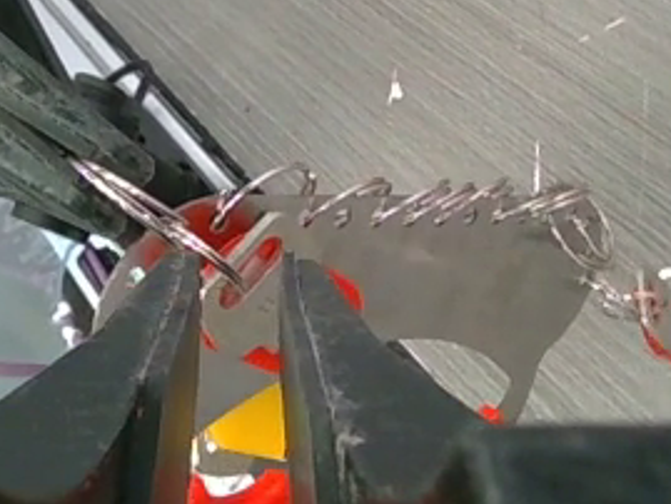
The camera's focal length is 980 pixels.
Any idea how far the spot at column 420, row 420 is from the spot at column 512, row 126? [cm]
About 46.0 cm, straight-line.

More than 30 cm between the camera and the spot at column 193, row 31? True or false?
true

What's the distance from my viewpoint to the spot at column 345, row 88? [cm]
About 59.4 cm.

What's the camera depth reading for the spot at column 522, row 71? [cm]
Maybe 53.8 cm.

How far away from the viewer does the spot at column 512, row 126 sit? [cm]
The camera is 53.1 cm from the spot at column 512, row 126.

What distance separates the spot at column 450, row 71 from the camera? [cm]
Around 56.0 cm.

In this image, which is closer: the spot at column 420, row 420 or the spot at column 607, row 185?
The spot at column 420, row 420 is nearer.

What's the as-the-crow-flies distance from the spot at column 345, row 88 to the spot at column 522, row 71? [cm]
approx 11.1 cm

